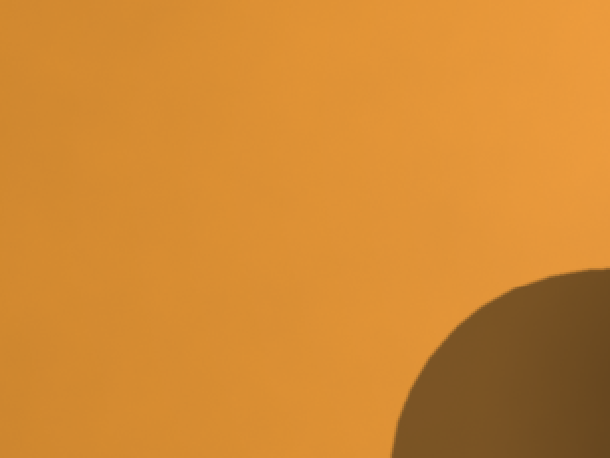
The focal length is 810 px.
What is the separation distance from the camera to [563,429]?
228 millimetres

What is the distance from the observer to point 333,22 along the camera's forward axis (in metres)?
0.25

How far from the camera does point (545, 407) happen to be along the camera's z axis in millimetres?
229

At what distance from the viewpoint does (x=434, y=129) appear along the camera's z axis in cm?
24.0

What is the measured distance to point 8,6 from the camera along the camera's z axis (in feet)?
0.83

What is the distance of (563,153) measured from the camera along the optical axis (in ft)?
0.78

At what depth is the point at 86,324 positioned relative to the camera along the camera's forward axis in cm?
24.2

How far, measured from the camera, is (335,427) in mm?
233
